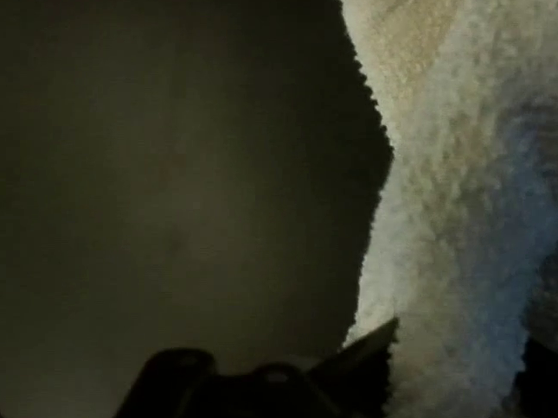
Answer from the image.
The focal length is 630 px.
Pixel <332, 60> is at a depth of 20.2 cm.
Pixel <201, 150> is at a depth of 23.3 cm.
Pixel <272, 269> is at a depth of 24.5 cm.
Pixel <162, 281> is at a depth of 26.9 cm.
